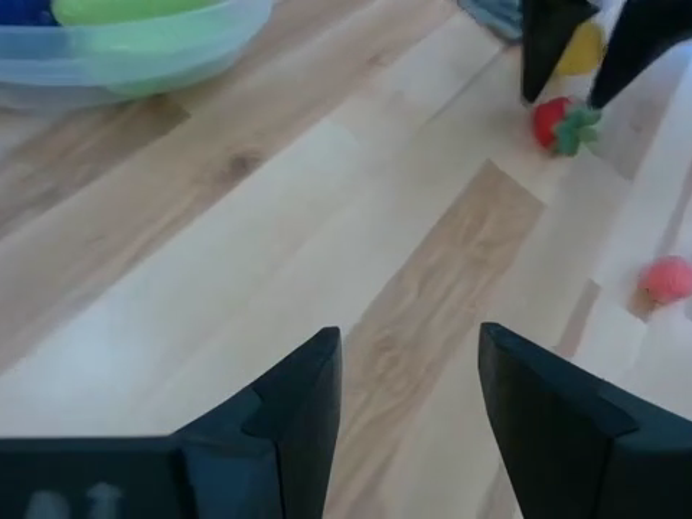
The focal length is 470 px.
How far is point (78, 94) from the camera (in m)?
0.196
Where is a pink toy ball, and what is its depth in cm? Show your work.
Pixel: (669, 280)
Opposite edges: (652, 299), (689, 262)
Apparent size = sqrt((689 - 652)^2 + (299 - 262)^2) = 52 px
Actual size ≈ 2.9 cm
Depth = focal length * actual size / apparent size = 470 * 2.9 / 52 = 26.2 cm
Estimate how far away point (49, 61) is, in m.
0.177
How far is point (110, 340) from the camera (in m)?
0.181
